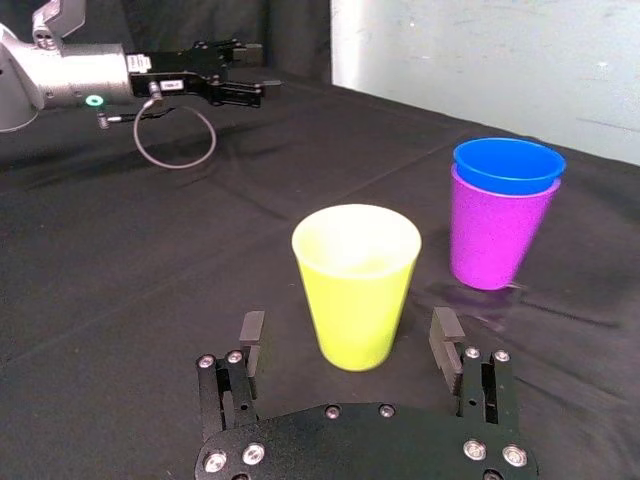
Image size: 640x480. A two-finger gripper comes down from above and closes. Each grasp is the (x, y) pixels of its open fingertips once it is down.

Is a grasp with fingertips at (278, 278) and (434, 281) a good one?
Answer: Yes

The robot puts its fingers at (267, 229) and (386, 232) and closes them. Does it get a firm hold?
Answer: No

